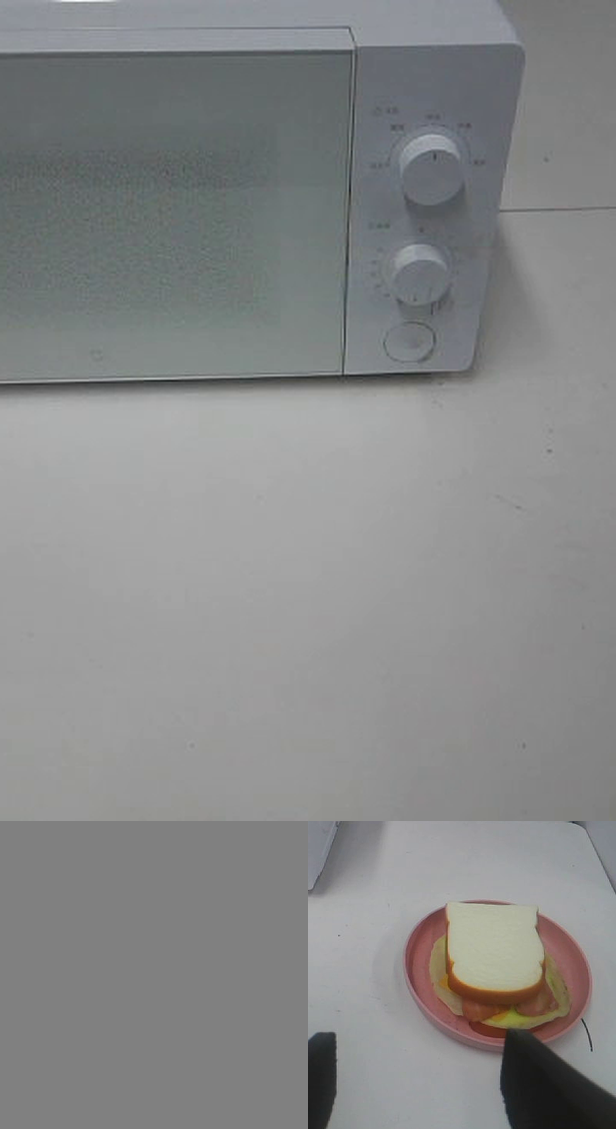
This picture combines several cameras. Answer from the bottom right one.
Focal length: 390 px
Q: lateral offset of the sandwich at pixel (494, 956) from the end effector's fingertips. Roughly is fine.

8 centimeters right.

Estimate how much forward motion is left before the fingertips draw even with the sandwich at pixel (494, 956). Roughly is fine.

27 centimeters.

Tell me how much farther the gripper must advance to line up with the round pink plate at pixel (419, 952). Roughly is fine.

32 centimeters.

